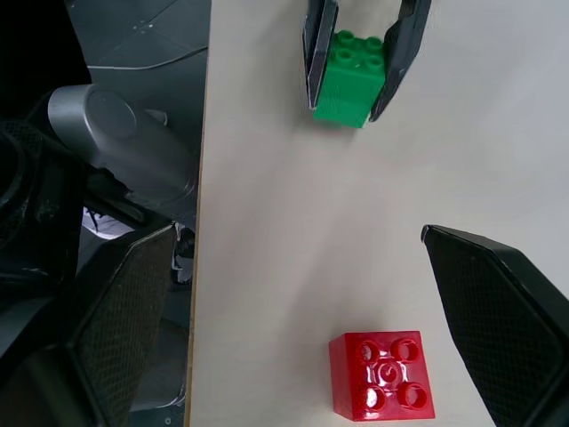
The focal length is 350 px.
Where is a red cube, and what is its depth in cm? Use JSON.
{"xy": [380, 378], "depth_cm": 13.0}
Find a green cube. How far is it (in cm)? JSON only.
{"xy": [354, 76], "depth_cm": 16.1}
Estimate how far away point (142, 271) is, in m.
0.075
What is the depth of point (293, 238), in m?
0.186
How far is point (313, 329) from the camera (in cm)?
16.5
